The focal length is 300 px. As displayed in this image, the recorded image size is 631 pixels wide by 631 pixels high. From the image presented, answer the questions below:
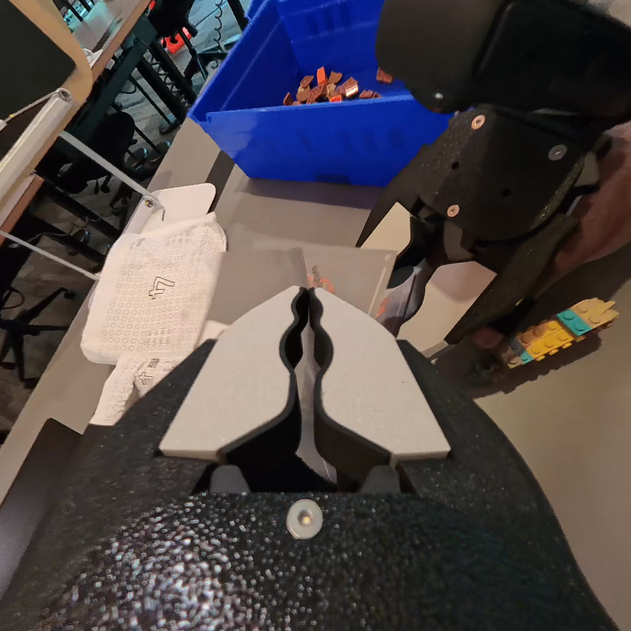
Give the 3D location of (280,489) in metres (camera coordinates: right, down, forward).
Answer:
(-0.027, 0.131, 0.222)

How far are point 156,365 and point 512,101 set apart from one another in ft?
1.096

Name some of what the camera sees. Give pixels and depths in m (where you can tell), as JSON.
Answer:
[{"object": "instruction booklet", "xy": [258, 273]}, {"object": "blue bin", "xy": [319, 146], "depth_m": 0.292}, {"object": "grey table", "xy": [568, 461], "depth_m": 0.182}]

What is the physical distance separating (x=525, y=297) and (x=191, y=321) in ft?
0.991

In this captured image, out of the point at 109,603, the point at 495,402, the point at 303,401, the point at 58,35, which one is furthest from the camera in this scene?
the point at 58,35

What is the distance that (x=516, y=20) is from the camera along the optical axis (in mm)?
71

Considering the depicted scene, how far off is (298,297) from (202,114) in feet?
1.105

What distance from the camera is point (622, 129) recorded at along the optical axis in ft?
0.502

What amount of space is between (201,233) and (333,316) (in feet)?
1.061

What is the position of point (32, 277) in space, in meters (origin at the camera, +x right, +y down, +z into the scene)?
(-2.361, -0.320, 2.412)

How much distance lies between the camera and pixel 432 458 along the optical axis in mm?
63

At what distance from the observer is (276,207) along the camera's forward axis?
369 mm

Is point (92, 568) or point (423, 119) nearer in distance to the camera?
point (92, 568)

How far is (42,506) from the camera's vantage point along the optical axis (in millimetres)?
318

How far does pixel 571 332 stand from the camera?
17.9cm

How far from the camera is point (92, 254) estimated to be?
1683 millimetres

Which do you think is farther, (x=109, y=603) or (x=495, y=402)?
(x=495, y=402)

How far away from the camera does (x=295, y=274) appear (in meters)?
0.172
